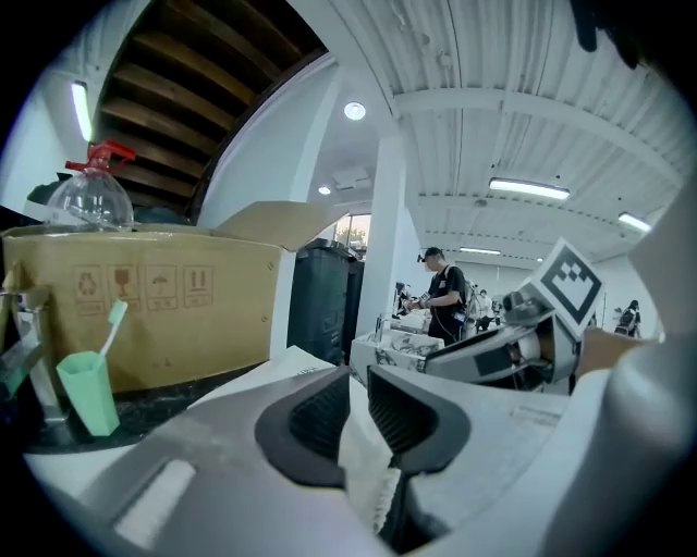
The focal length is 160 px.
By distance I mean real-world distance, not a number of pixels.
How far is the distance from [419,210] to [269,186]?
303.3cm

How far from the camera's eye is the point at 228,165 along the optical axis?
1168 millimetres

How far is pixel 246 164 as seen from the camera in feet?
3.002

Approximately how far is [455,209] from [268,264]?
11.743ft

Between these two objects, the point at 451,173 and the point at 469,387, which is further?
the point at 451,173

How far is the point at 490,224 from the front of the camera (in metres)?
2.896

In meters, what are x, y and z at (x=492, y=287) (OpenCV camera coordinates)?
(3.846, 0.114, 3.737)

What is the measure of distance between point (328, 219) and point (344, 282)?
75.5 centimetres

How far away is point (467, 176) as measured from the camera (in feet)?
6.094

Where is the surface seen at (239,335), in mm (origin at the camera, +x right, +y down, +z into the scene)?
(-236, 108, 292)

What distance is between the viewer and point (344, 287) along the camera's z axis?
3.911ft

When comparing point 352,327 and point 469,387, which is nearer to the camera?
point 469,387

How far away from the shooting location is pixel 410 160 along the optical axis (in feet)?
5.896

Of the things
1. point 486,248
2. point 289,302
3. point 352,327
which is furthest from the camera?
point 486,248

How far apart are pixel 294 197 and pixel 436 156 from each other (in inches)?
83.36

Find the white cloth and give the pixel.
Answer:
[359, 446]

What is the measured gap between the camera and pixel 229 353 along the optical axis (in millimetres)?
277

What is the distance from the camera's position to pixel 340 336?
3.811 ft
